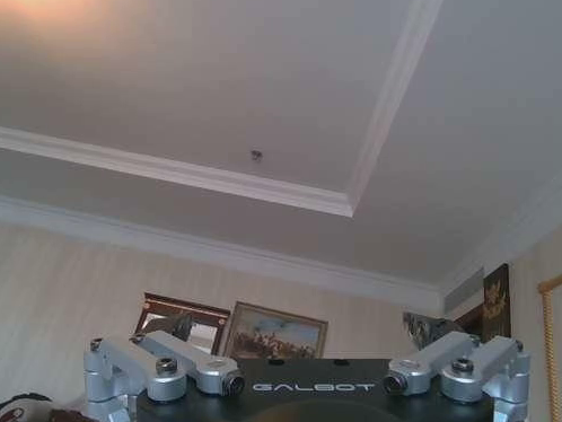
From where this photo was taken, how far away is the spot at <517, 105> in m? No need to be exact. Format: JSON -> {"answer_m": 2.0}
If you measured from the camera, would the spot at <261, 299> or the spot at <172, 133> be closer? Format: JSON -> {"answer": "spot at <172, 133>"}
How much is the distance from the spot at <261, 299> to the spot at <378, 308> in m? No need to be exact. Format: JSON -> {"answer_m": 1.0}
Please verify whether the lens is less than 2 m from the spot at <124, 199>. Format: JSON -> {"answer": false}
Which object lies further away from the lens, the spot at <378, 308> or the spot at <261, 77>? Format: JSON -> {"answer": "spot at <378, 308>"}
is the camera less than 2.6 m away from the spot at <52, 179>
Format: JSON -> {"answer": false}
